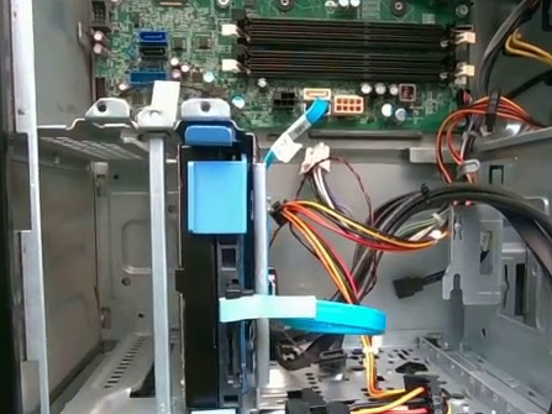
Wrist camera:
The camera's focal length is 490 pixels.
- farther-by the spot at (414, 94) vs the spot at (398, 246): 5.1 cm
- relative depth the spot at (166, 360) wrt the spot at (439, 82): -14.6 cm
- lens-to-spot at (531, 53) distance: 28.7 cm
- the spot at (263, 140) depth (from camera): 33.0 cm
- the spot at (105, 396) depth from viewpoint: 20.7 cm
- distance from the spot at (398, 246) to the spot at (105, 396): 16.5 cm
